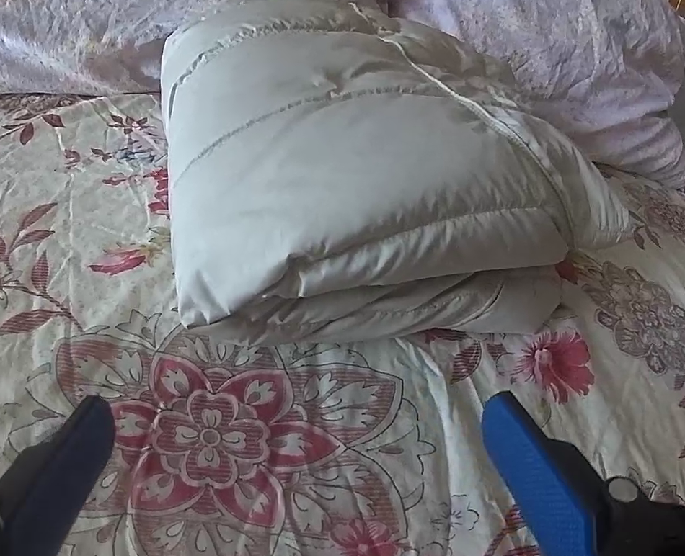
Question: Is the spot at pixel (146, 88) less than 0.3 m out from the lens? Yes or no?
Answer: no

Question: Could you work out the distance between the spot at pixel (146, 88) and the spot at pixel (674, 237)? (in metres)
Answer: 0.675 m

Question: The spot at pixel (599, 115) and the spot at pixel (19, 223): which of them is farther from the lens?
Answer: the spot at pixel (599, 115)

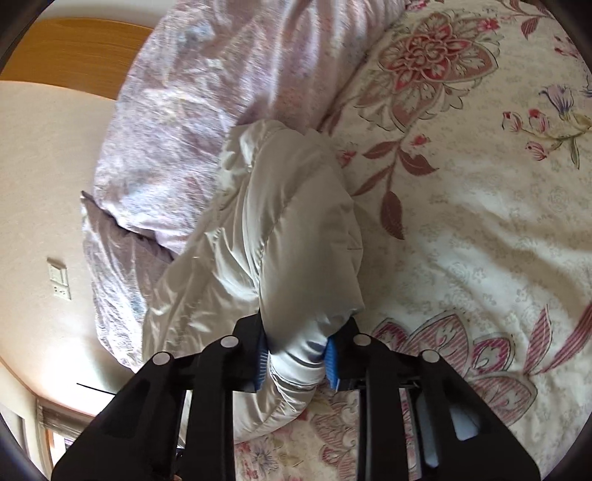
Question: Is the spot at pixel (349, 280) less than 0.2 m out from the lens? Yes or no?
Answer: yes

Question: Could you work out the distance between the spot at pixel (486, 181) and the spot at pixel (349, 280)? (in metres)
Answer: 0.100 m

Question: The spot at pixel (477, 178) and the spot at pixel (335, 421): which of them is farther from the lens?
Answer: the spot at pixel (335, 421)

